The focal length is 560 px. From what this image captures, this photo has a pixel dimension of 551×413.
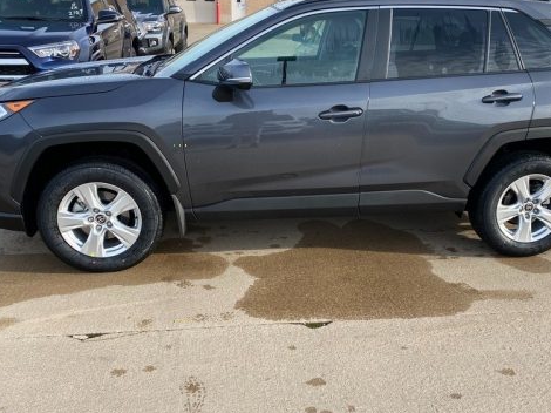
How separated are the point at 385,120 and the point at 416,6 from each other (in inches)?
33.3

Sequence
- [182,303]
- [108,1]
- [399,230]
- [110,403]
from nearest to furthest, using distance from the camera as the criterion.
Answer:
[110,403], [182,303], [399,230], [108,1]

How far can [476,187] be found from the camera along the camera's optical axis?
4000 millimetres

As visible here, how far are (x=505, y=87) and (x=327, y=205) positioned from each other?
1.46m

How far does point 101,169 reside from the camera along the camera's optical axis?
3728 millimetres

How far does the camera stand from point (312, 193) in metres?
3.83

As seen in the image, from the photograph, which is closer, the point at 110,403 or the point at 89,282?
the point at 110,403

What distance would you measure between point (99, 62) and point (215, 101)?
1543 mm

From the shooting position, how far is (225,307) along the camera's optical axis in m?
3.49

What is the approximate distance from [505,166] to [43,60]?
18.0ft

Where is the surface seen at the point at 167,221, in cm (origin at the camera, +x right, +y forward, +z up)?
(-90, 480, -12)

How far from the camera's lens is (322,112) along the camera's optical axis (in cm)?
361

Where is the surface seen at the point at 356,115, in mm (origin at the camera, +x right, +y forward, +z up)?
(531, 3631, 592)

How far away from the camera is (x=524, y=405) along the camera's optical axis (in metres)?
2.60

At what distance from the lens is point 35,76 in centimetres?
426

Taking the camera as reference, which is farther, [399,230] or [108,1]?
[108,1]

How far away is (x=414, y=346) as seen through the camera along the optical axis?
10.1 ft

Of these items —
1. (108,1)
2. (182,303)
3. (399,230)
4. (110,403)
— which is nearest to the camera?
(110,403)

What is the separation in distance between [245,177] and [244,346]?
1.14m

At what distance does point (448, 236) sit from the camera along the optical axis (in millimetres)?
4520

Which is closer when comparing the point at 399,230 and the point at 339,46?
the point at 339,46

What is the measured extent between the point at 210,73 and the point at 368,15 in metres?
1.13

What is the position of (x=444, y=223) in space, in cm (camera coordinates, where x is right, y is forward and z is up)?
(147, 480, -15)
